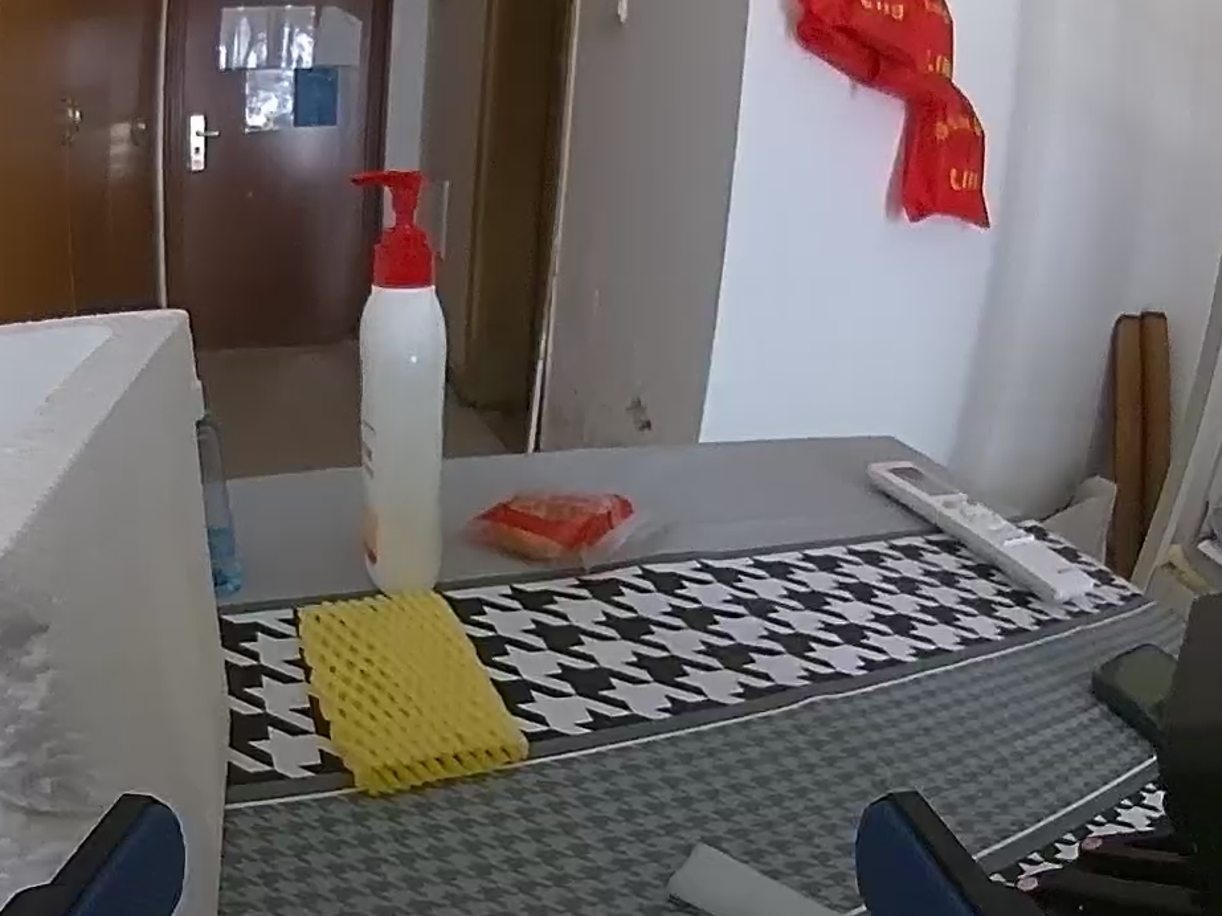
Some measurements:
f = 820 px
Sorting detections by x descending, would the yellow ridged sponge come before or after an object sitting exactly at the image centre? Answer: after
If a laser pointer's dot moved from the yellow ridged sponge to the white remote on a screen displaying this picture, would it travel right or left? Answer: right
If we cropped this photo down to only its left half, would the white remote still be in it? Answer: no
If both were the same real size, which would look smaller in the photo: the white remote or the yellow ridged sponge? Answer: the white remote
